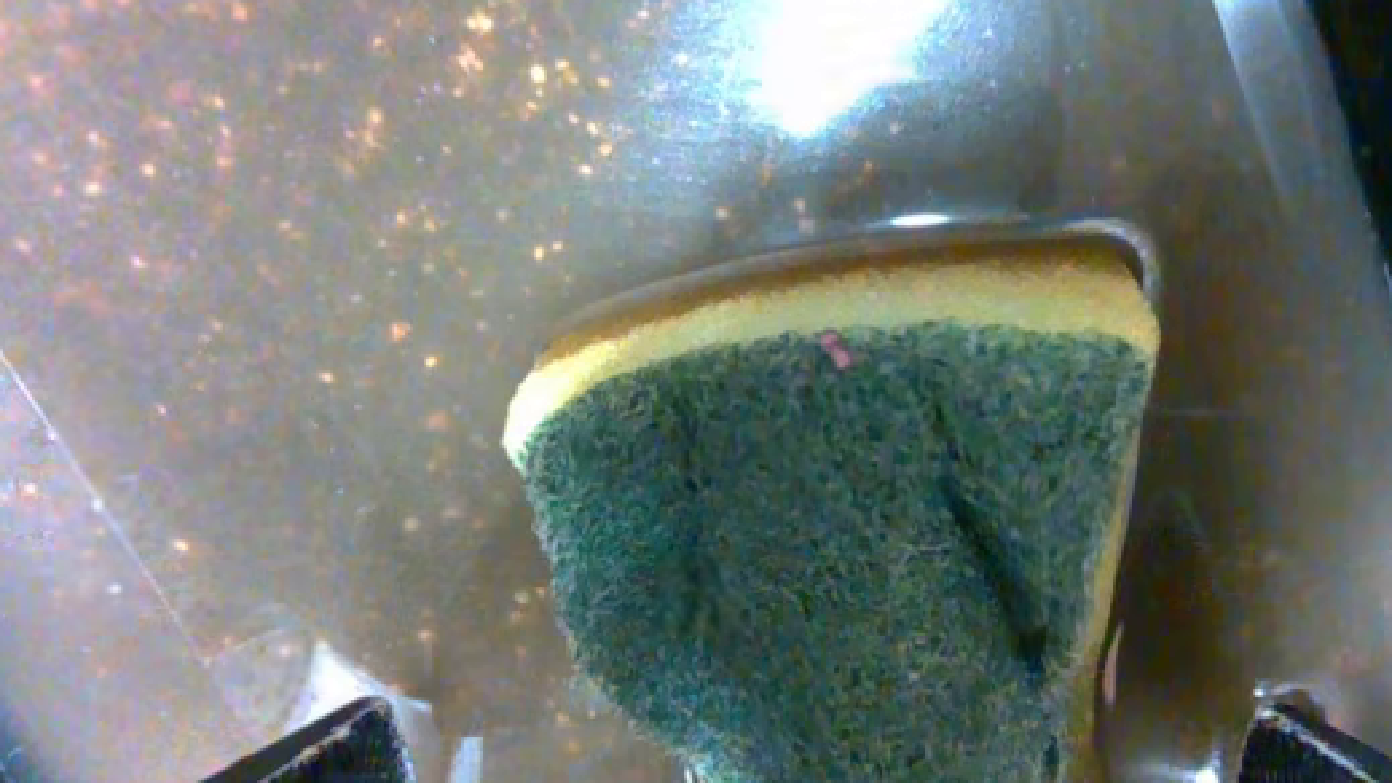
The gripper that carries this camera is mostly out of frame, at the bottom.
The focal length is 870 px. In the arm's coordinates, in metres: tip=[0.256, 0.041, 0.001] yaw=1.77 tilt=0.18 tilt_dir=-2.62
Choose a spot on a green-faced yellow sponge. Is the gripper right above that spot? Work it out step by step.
Green-faced yellow sponge: at (827, 567)
Where the gripper would land: (816, 747)
Gap right in the picture ≈ 0.001 m
Gap up in the picture ≈ 0.027 m
Picture right, in the arm's axes = (cos(yaw), sin(yaw)) = (cos(1.77), sin(1.77)) = (-0.198, 0.980)
Picture up, in the arm's axes = (-sin(yaw), cos(yaw)) = (-0.980, -0.198)
Move = gap right × picture right + gap up × picture up = 0.001 × (-0.198, 0.980) + 0.027 × (-0.980, -0.198) = (-0.027, -0.004) m
Target = tip + move = (0.256, 0.041) + (-0.027, -0.004) = (0.229, 0.037) m
Length of the move = √((-0.027)² + (-0.004)²) = 0.027 m
Lined up (within 0.02 m)? 0.027 ≥ 0.02, so no
